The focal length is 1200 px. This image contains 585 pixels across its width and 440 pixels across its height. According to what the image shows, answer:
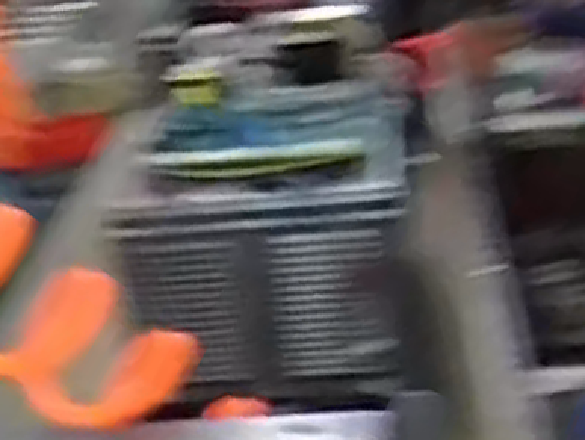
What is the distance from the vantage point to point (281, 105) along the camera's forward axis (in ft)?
4.401

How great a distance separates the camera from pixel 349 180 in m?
1.193

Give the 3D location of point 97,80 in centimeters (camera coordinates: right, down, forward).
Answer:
(-44.5, -31.7, 274.7)

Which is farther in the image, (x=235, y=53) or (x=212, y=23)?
(x=212, y=23)

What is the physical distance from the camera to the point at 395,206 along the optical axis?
3.882 ft

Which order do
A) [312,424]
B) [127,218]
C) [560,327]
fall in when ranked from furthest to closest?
1. [560,327]
2. [127,218]
3. [312,424]

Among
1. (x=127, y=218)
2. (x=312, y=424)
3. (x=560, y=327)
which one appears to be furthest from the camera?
(x=560, y=327)

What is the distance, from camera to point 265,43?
141.4 centimetres

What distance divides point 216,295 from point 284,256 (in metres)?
0.080

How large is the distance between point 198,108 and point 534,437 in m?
0.506

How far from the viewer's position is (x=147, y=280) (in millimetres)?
1199

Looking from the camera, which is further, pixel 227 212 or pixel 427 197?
pixel 427 197

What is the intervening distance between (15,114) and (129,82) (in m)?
1.120

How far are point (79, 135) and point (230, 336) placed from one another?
3.149ft

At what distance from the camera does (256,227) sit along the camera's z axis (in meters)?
1.176

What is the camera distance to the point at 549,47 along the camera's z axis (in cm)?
219.8

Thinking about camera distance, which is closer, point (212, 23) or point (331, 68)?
point (331, 68)

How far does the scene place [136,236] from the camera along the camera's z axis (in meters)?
1.179

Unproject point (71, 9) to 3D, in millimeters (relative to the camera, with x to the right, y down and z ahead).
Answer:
(-473, -450, 2578)

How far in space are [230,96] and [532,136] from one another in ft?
3.021

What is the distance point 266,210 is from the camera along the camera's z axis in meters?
1.177

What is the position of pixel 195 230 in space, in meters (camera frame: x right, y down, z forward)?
(-0.095, 0.010, 1.177)

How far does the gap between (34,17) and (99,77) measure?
196mm
